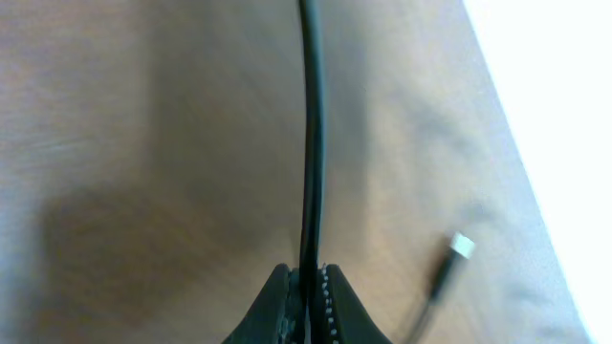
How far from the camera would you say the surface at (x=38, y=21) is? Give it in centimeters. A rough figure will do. The depth is 8 centimeters.
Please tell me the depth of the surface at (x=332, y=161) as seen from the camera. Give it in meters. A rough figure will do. Depth: 0.13 meters.
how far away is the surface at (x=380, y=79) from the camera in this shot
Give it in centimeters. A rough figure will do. Its depth is about 15 centimeters.
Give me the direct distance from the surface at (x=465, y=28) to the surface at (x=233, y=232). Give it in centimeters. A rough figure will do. Close to 18 centimeters.
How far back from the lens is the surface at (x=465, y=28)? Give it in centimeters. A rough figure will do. Looks like 19 centimeters.
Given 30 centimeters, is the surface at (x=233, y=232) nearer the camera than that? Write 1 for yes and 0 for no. 1
